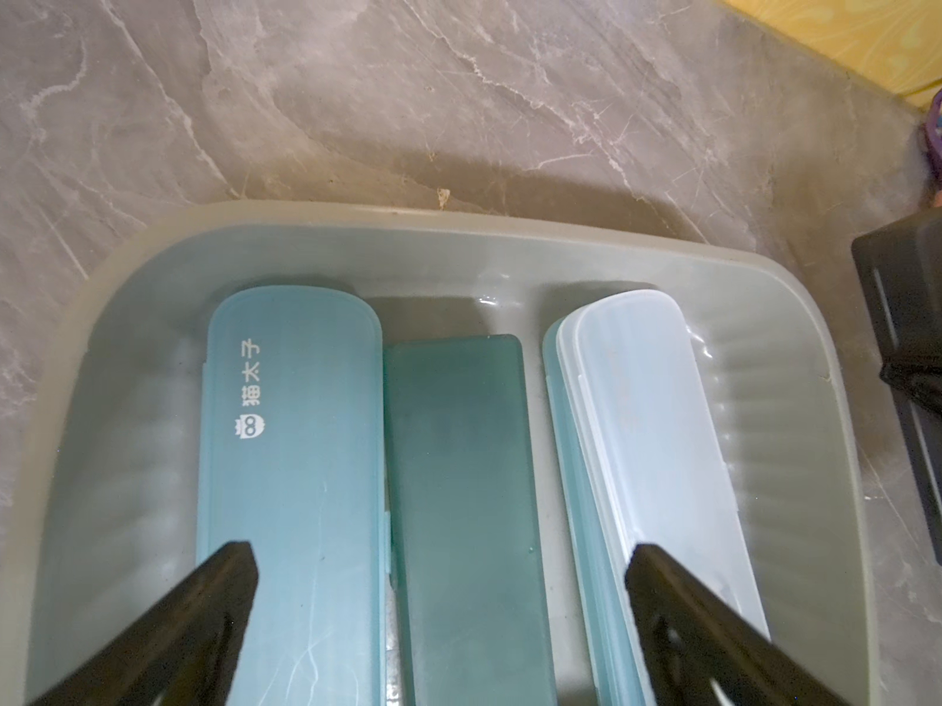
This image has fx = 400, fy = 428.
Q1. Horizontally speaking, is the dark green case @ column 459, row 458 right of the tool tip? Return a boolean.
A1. True

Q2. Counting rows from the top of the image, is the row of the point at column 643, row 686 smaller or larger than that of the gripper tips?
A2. Larger.

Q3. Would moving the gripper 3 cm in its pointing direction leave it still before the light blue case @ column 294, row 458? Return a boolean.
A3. True

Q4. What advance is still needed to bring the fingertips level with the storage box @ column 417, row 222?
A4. 95 mm.

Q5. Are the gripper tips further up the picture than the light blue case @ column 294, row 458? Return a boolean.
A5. False.

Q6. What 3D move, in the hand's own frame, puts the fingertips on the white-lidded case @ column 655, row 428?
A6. 118 mm right; 44 mm down; 105 mm forward.

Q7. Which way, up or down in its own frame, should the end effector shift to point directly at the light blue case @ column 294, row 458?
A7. Down.

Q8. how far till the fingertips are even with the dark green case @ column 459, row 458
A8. 80 mm.

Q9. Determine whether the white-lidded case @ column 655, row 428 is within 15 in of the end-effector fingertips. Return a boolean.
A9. True

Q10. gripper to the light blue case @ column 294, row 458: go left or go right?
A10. Left.

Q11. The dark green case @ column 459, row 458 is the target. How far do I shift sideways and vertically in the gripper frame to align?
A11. 12 mm right; 40 mm down.

